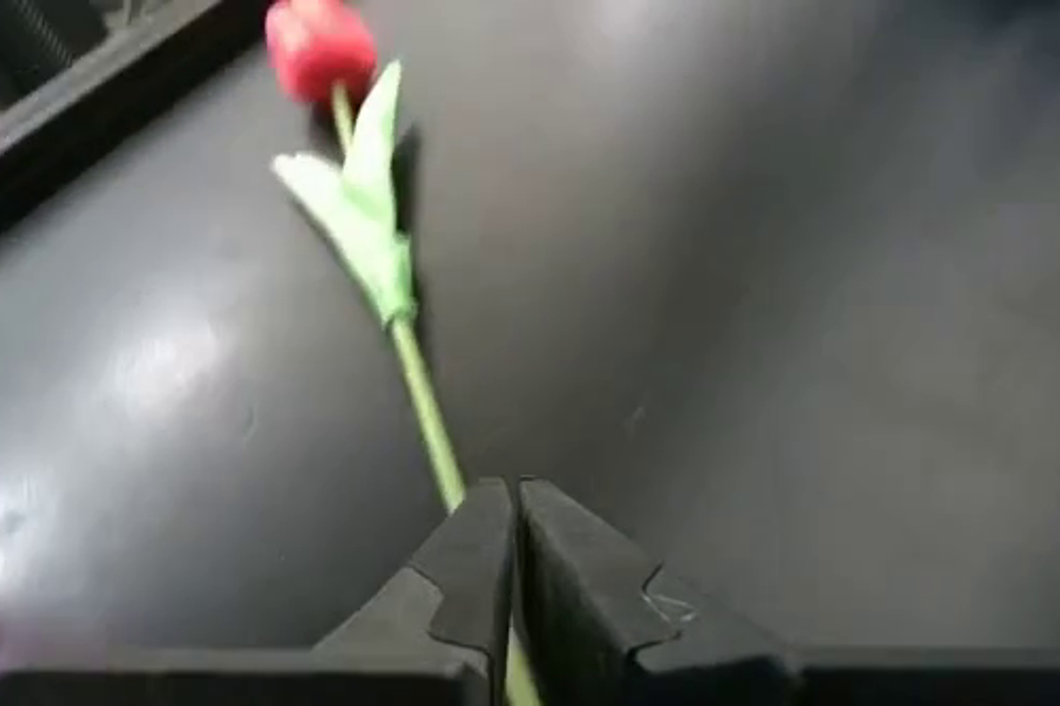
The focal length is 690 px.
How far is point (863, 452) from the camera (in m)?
0.14
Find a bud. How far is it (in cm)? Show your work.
Position in the image: (321, 41)
Edges: (268, 57), (376, 57)
Span in pixels = 376 - 268 = 108 px
Physical span ≈ 3.9 cm
Depth = focal length * physical span / span in pixels = 690 * 3.9 / 108 = 24.9 cm
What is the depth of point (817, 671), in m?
0.04
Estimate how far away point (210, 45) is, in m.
0.29
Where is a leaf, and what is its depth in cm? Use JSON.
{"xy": [365, 202], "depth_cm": 20.5}
